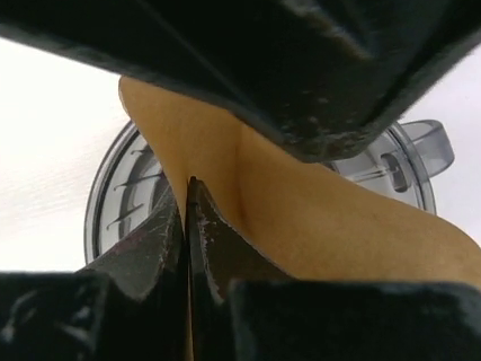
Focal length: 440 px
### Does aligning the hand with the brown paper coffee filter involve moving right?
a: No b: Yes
b: Yes

